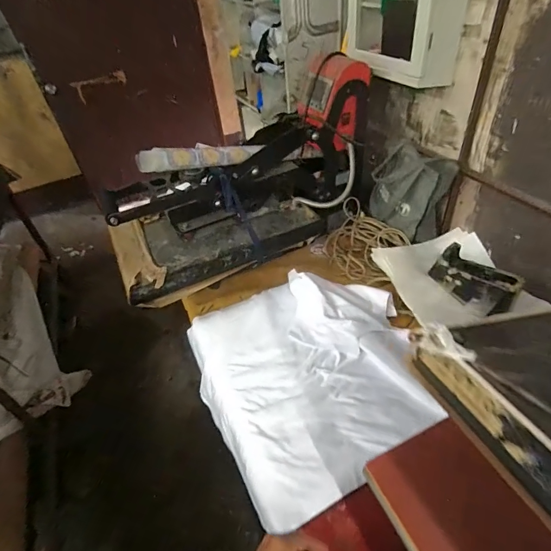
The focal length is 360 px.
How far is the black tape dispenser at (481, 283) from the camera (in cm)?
89.7
